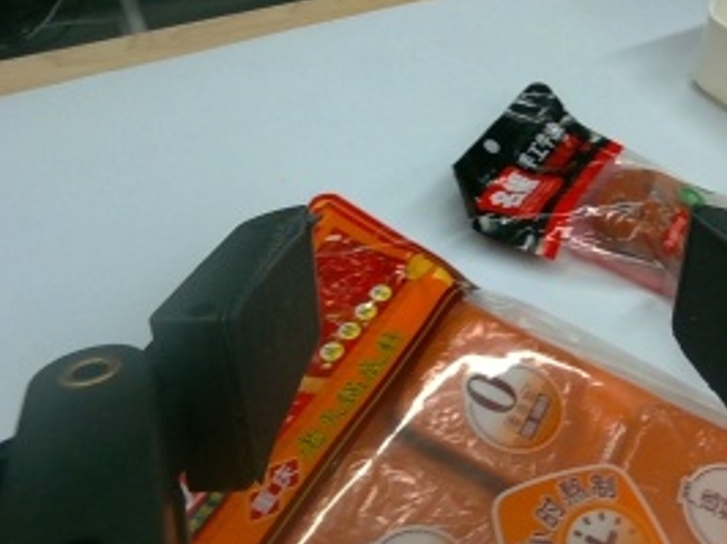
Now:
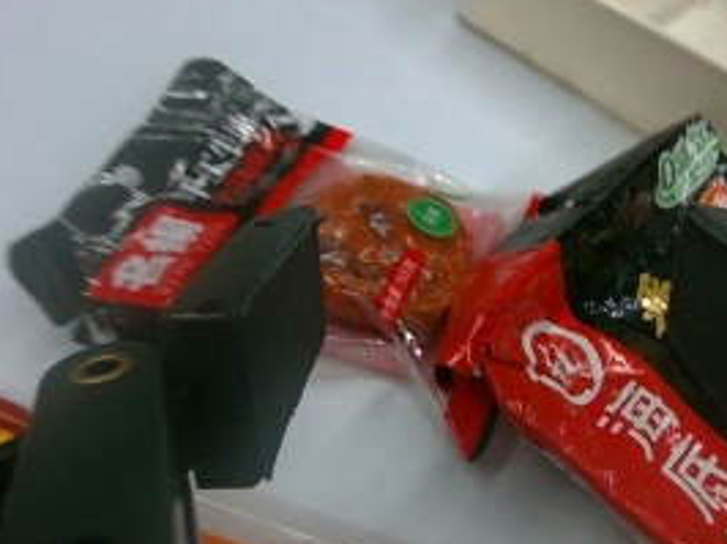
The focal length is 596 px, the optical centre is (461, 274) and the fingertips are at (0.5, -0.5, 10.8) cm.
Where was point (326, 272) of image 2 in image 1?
[625, 216]
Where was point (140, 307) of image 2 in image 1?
[511, 217]
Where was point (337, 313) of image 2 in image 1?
[628, 243]
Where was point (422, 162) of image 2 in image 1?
[671, 172]
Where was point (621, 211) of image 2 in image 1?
out of view
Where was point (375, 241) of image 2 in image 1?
[656, 205]
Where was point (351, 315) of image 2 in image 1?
[639, 245]
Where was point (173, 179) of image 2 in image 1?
[516, 153]
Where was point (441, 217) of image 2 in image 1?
[697, 200]
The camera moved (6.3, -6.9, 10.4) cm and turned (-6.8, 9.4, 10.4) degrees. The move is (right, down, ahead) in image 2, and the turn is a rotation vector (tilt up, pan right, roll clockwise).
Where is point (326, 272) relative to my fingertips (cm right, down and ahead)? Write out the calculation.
Same point in image 1: (625, 216)
Lens distortion: small
Without the rotation = (625, 216) rotated by (6.8, -9.4, -10.4) degrees = (507, 127)
Disparity in x = 507 − 326 = 181 px
Pixels from centre = 507 − 461 = 46 px
Depth = (focal length × move right − pixels from centre × move ahead) ÷ disparity = (596 × 6.3 − 46 × 10.4) ÷ 181 = (3754.8 − 478.4) ÷ 181 = 3276.4 ÷ 181 = 18.1 cm
Right of the camera = (x − centre x) × depth ÷ focal length = (326 − 461) × 18.1 ÷ 596 = -4.1 cm
Down from the camera = (y − centre y) × depth ÷ focal length = (272 − 274) × 18.1 ÷ 596 = -0.1 cm
From the fingertips = (right, down, depth) − fingertips = (-4.1, -0.1, 18.1) − (0.5, -0.5, 10.8) = (-4.6, 0.4, 7.3) cm
Between the fingers? no
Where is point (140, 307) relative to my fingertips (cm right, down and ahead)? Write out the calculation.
Same point in image 1: (511, 217)
Lens distortion: small
Without the rotation = (511, 217) rotated by (6.8, -9.4, -10.4) degrees = (396, 145)
Disparity in x = 396 − 140 = 256 px
Pixels from centre = 396 − 461 = -65 px
Depth = (focal length × move right − pixels from centre × move ahead) ÷ disparity = (596 × 6.3 − (-65) × 10.4) ÷ 256 = (3754.8 − (-676)) ÷ 256 = 4430.8 ÷ 256 = 17.3 cm
Right of the camera = (x − centre x) × depth ÷ focal length = (140 − 461) × 17.3 ÷ 596 = -9.3 cm
Down from the camera = (y − centre y) × depth ÷ focal length = (307 − 274) × 17.3 ÷ 596 = 1.0 cm
From the fingertips = (right, down, depth) − fingertips = (-9.3, 1.0, 17.3) − (0.5, -0.5, 10.8) = (-9.8, 1.5, 6.5) cm
Between the fingers? no
